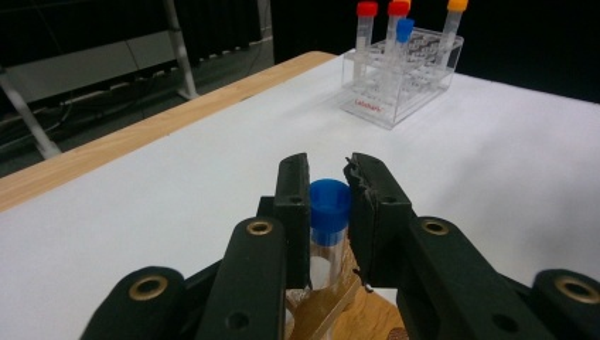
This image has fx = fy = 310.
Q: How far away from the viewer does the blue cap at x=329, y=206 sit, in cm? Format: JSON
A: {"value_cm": 9.0}
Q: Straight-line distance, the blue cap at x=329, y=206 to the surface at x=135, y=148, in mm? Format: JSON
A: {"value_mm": 364}
